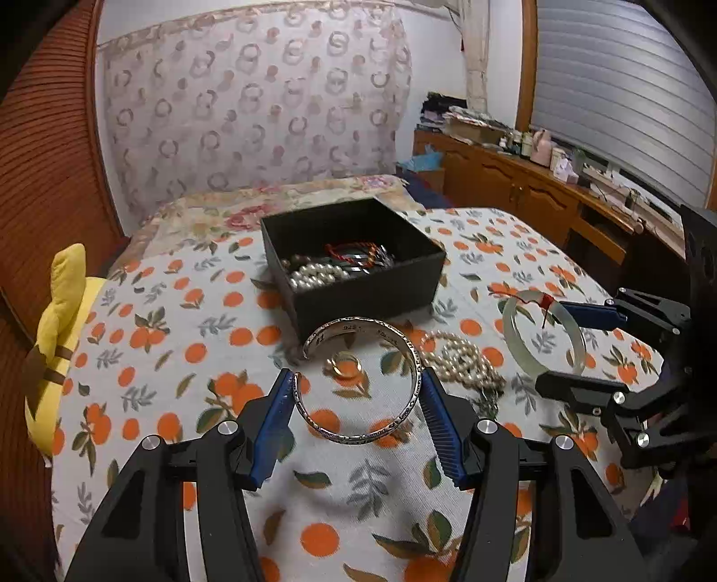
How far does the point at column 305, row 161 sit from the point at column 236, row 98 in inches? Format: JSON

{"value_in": 29.3}

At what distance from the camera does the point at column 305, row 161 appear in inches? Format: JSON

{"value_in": 73.4}

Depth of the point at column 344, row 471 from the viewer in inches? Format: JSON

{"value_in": 5.6}

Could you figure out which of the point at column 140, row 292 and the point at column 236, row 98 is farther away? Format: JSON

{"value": "point at column 236, row 98"}

